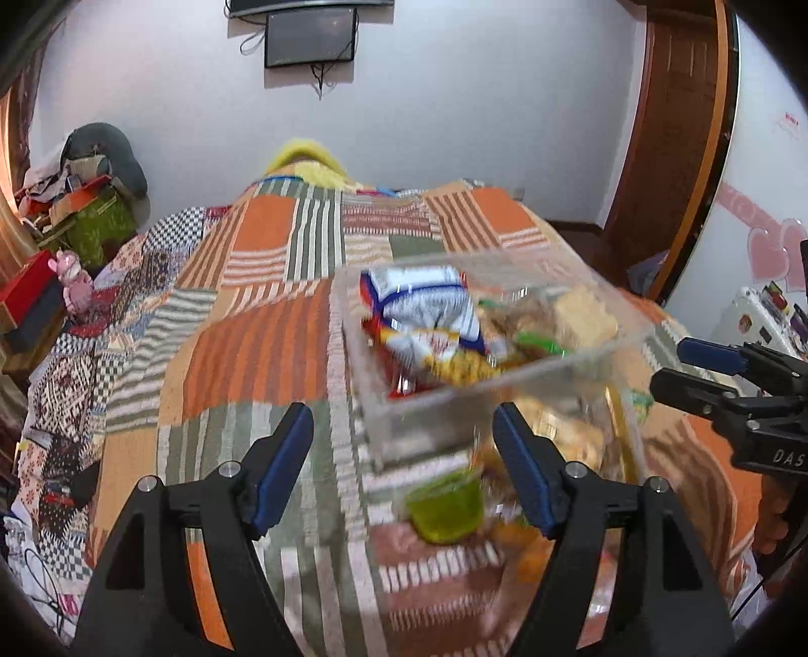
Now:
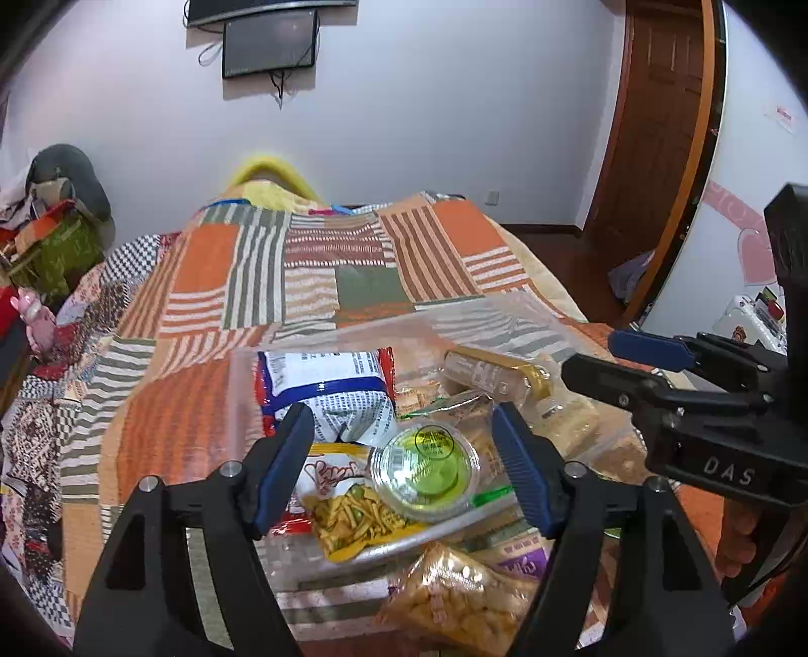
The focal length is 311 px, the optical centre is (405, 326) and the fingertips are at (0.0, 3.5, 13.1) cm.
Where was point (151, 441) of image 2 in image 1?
[223, 365]
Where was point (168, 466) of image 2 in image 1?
[246, 383]
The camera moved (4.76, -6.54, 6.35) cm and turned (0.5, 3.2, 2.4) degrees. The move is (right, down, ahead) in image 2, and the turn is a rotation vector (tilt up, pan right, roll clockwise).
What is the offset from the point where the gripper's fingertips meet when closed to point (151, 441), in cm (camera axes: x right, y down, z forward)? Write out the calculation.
In image 1: (223, 365)
Lens distortion: too large to triangulate
Estimated depth ≈ 20.2 cm
Right of the camera ≈ -23.7 cm
Down from the camera ≈ 10.8 cm
From the fingertips = (right, down, depth) - fingertips = (-23.7, 10.8, 20.2) - (0.0, 3.5, 13.1) = (-23.7, 7.3, 7.1) cm
Between the fingers? no
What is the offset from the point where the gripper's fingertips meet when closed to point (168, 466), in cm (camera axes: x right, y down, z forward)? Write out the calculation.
In image 1: (246, 383)
Lens distortion: too large to triangulate
Estimated depth ≈ 18.8 cm
Right of the camera ≈ -20.3 cm
Down from the camera ≈ 12.0 cm
From the fingertips = (right, down, depth) - fingertips = (-20.3, 12.0, 18.8) - (0.0, 3.5, 13.1) = (-20.3, 8.5, 5.7) cm
Between the fingers? no
